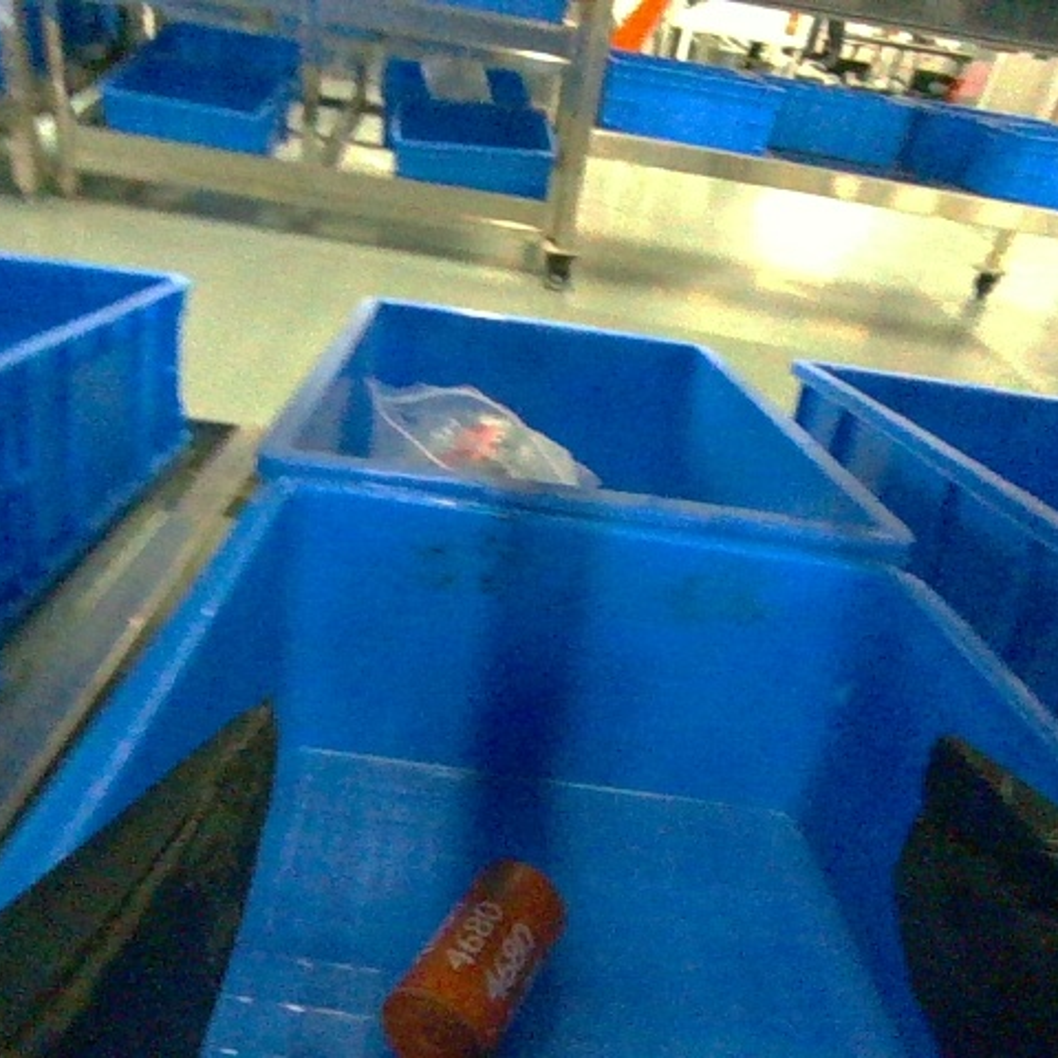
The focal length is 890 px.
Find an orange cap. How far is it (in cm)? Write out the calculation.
Position in the image: (474, 959)
Opposite edges: (435, 939), (518, 1001)
Apparent size = sqrt((518 - 435)**2 + (1001 - 939)**2) = 104 px
Physical size ~ 3.9 cm
Distance from the camera = focal length * physical size / apparent size = 890 * 3.9 / 104 = 33.4 cm
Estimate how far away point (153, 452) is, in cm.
80.2
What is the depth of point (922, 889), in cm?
9.4
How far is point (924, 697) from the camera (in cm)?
39.5
